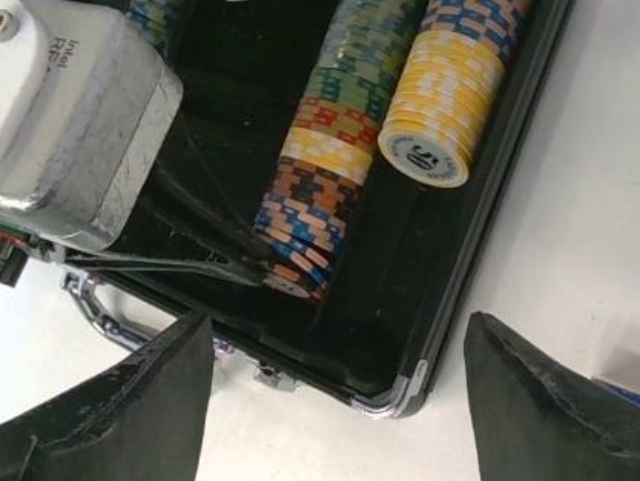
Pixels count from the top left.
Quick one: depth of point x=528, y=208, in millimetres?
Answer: Roughly 269 millimetres.
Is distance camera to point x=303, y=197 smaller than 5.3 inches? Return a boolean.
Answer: False
